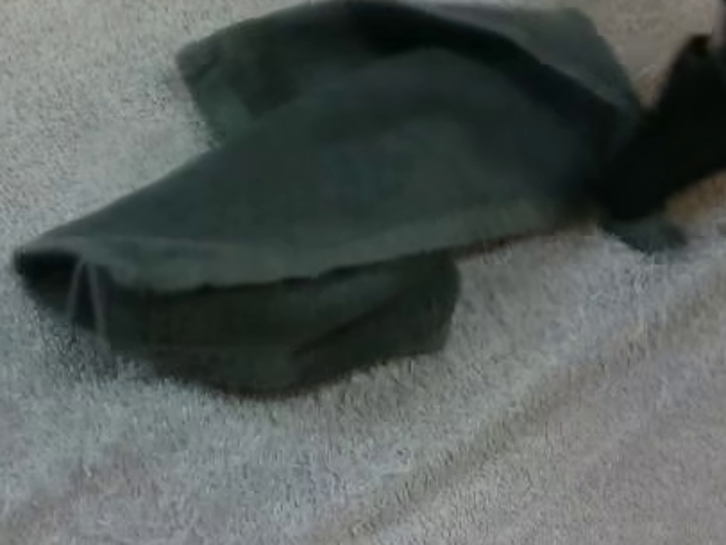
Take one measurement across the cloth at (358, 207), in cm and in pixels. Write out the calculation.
Physical span ≈ 13.7 cm
Endpoints: (203, 41), (453, 309)
Apparent span = √((453 − 203)² + (309 − 41)²) = 367 px
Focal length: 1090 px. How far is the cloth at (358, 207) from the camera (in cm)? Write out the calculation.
Distance = focal length × physical span / apparent span = 1090 × 13.7 / 367 = 40.7 cm
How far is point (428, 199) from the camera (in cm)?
38.4
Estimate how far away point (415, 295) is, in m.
0.38
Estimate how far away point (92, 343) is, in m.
0.36
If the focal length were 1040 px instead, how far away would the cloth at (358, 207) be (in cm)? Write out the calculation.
Distance = focal length × physical span / apparent span = 1040 × 13.7 / 367 = 38.8 cm
